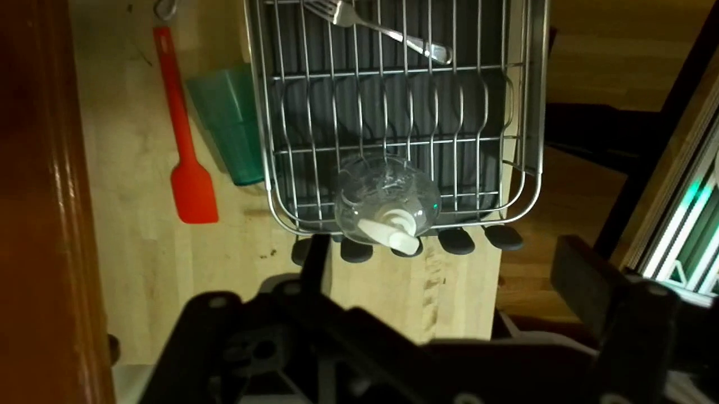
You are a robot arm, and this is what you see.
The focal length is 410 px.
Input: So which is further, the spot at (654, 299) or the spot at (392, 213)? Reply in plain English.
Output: The spot at (392, 213) sits farther back.
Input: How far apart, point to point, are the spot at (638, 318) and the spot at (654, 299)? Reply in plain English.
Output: They're about 2 cm apart.
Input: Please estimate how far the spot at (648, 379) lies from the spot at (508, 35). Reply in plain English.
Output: Roughly 51 cm.
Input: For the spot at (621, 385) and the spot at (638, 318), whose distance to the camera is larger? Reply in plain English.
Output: The spot at (638, 318) is deeper.
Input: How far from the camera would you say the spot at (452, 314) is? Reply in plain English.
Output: I'd say 66 cm.
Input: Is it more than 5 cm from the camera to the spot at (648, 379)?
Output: yes
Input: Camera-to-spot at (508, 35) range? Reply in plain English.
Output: Around 51 cm.
